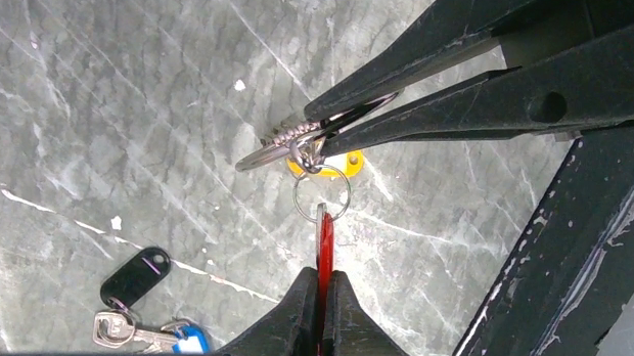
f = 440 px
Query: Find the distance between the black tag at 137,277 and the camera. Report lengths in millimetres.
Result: Depth: 273 mm.
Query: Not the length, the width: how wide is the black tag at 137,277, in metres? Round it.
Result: It's about 0.02 m across.
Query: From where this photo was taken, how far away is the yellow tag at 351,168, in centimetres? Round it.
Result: I'd estimate 29 cm.
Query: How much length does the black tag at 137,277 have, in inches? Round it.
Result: around 2 in
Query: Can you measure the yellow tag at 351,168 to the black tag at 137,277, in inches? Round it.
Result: About 6 in, straight-line.
